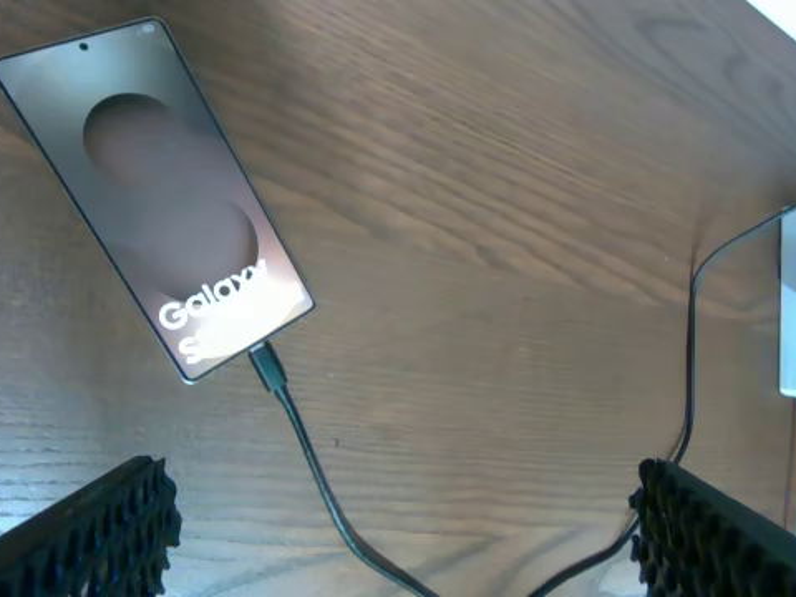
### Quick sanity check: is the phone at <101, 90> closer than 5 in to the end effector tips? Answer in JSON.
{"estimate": false}

